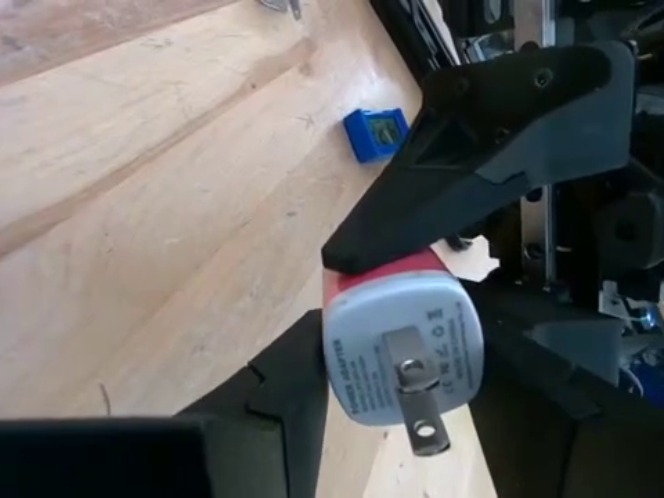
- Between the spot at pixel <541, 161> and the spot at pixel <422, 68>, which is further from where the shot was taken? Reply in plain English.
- Farther: the spot at pixel <422, 68>
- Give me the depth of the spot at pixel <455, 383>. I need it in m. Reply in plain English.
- I'd say 0.084 metres.
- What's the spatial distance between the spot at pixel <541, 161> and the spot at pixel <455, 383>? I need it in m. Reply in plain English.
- Somewhere around 0.059 metres.
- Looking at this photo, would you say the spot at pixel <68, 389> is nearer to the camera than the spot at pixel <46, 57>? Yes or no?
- yes
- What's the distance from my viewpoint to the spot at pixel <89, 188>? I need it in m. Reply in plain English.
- 0.172 metres, roughly.
